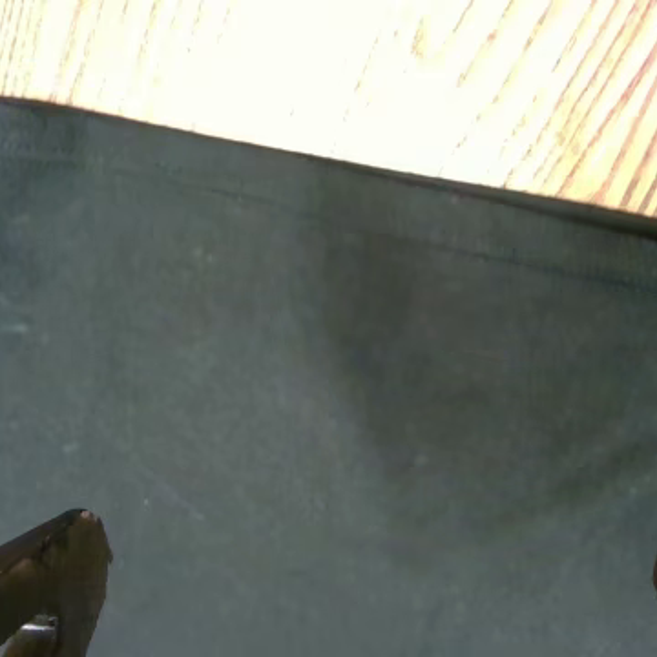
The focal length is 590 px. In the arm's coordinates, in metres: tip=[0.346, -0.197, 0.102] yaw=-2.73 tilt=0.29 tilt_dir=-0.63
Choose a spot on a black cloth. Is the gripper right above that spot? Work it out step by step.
Black cloth: pixel (384, 385)
Spot straight below the gripper: (432, 372)
Offset right in the image ≈ -0.017 m
Offset up in the image ≈ -0.006 m
Image right, in the arm's axes = (cos(yaw), sin(yaw)) = (cos(-2.73), sin(-2.73)) = (-0.916, -0.400)
Image up, in the arm's axes = (-sin(yaw), cos(yaw)) = (0.400, -0.916)
Move = offset right × image right + offset up × image up = -0.017 × (-0.916, -0.400) + (-0.006) × (0.400, -0.916) = (0.013, 0.012) m
Target = tip + move = (0.346, -0.197) + (0.013, 0.012) = (0.359, -0.185) m
Length of the move = √(0.013² + 0.012²) = 0.018 m
Lined up (within 0.02 m)? 0.018 < 0.02, so yes
